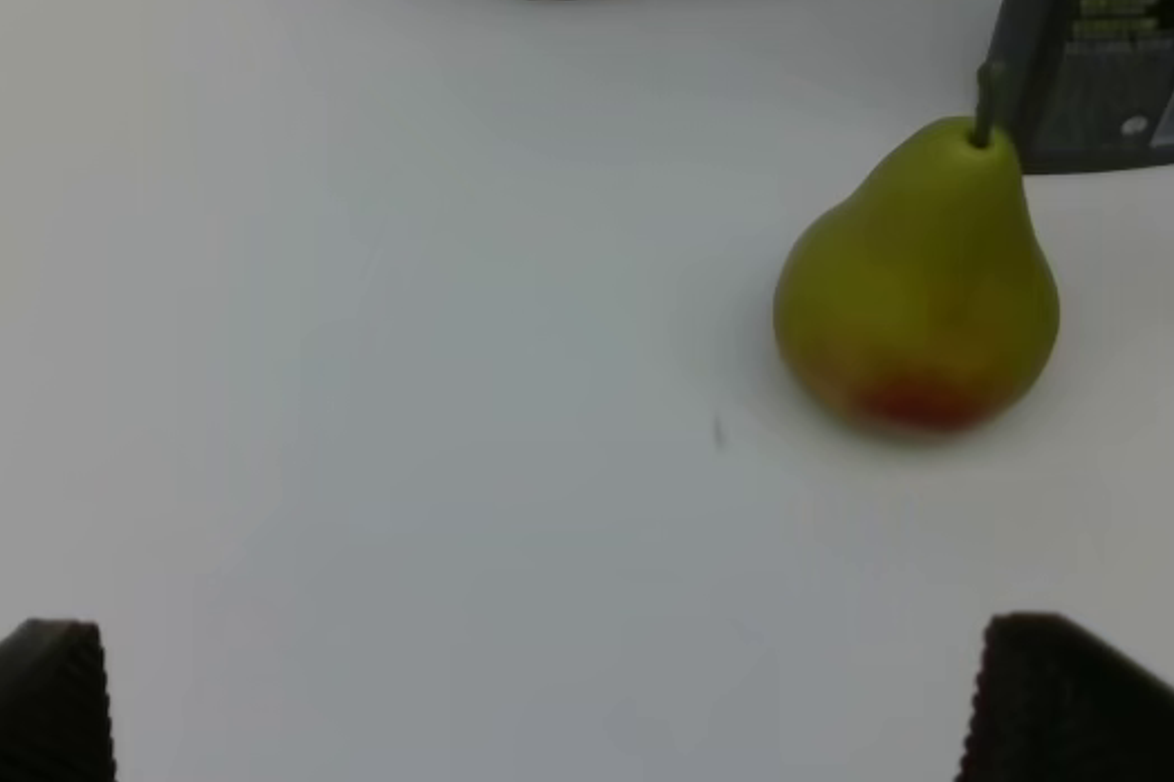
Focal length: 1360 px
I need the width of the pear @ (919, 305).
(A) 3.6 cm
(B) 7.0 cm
B
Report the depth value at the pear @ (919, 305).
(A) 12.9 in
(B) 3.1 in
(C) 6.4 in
A
